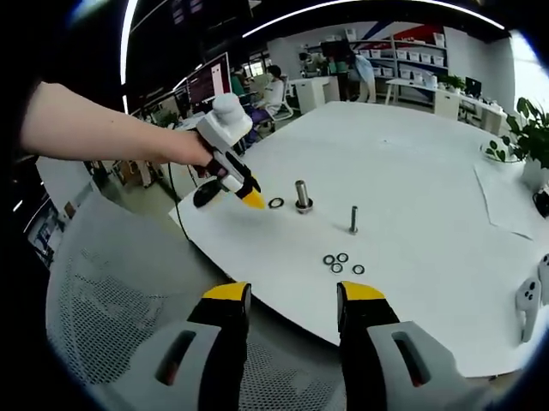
Do you think the spot at pixel (x=409, y=139) or the spot at pixel (x=339, y=245) is closer to the camera?
In the comparison between the spot at pixel (x=409, y=139) and the spot at pixel (x=339, y=245), the closer to the camera is the spot at pixel (x=339, y=245).

Tell me which of the spot at pixel (x=298, y=71) and the spot at pixel (x=426, y=308) is more distant from the lens.
Between the spot at pixel (x=298, y=71) and the spot at pixel (x=426, y=308), the greater distance from the camera belongs to the spot at pixel (x=298, y=71).

How far away from the viewer does the spot at pixel (x=279, y=140) sit?
Seen from the camera, the spot at pixel (x=279, y=140) lies at a depth of 27.2 inches.

What is the distance between the camera and the spot at pixel (x=220, y=113)?
From the lens, the spot at pixel (x=220, y=113) is about 8.3 inches away.

